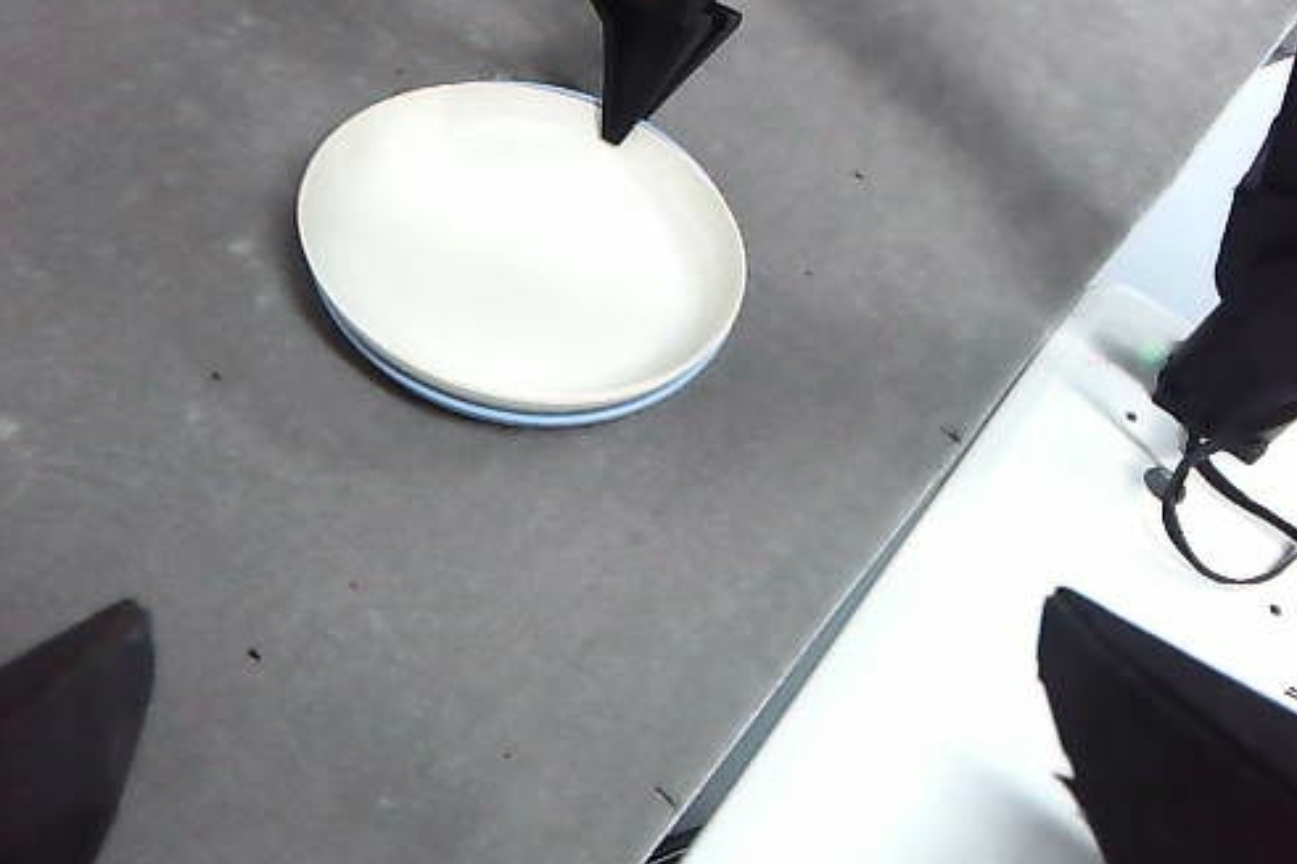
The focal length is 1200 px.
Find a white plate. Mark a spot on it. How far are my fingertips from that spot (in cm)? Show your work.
Where the fingertips would meet: pixel (610, 627), depth ≈ 12.3 cm
White plate: pixel (537, 265), depth ≈ 55.6 cm
Ahead = object depth - fingertip depth = 55.6 - 12.3 = 43.3 cm
Right of the fingertips ≈ -3.0 cm
Down from the fingertips ≈ -6.4 cm
Straight-line distance = √(ahead² + right² + down²) = √(43.3² + (-3.0)² + (-6.4)²) = 43.9 cm
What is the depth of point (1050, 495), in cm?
55.1
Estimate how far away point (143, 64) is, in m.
0.59
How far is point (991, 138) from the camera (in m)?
0.69
